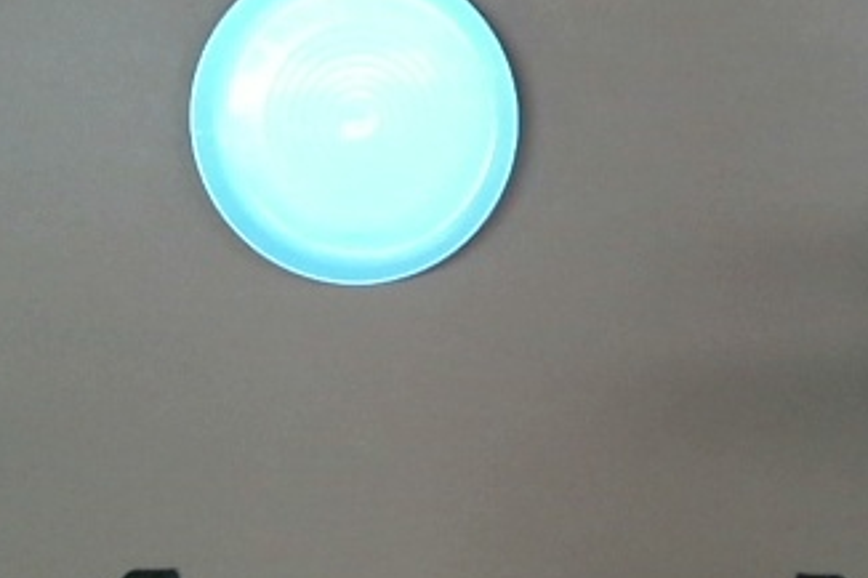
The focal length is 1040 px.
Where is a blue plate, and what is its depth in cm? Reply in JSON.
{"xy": [358, 105], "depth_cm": 59.5}
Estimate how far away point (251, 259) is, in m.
0.610
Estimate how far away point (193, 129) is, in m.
0.588
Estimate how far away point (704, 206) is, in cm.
60.5
